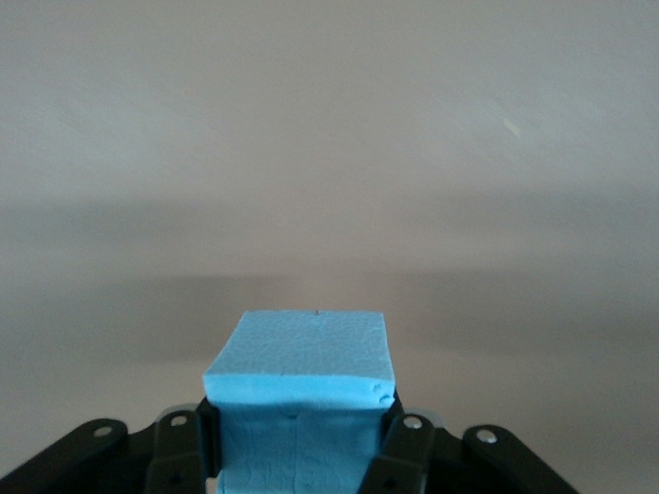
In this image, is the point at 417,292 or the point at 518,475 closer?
the point at 518,475

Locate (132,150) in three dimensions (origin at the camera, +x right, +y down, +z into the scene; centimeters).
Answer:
(-14.6, -7.4, 29.0)

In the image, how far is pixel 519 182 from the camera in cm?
29.2

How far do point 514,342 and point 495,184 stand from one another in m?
0.12

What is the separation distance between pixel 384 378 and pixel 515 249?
0.22m

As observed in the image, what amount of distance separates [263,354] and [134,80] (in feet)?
0.80

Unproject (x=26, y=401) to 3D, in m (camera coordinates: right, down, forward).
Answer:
(-0.252, 0.124, 0.326)

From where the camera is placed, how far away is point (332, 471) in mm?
129

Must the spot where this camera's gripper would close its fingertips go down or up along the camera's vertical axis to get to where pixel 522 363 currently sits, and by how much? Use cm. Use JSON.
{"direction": "down", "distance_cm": 2.8}

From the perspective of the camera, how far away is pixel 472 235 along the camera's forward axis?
0.30 meters

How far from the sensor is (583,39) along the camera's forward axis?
0.27m

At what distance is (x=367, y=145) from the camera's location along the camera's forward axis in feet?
0.94

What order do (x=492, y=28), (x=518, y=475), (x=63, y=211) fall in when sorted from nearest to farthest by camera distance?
1. (x=518, y=475)
2. (x=492, y=28)
3. (x=63, y=211)

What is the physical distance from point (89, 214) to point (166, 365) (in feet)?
0.43

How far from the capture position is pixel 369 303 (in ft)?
1.02

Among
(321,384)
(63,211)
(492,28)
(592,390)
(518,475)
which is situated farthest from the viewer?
(592,390)

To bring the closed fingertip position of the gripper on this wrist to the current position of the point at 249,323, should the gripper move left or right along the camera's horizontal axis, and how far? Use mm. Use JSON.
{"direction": "left", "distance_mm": 22}

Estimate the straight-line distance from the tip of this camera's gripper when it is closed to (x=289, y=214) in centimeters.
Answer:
16.3

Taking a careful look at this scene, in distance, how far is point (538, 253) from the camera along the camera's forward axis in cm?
30.1

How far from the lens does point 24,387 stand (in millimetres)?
324

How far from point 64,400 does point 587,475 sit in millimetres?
443

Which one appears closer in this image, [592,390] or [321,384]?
[321,384]

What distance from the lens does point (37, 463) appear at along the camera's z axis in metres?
0.09

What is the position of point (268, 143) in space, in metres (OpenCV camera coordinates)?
(-0.047, -0.078, 0.289)

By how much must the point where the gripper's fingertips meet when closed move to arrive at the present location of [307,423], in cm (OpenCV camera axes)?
(0.2, -0.8, -3.8)

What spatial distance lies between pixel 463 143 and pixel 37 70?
0.31 meters

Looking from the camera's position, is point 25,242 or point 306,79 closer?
point 306,79
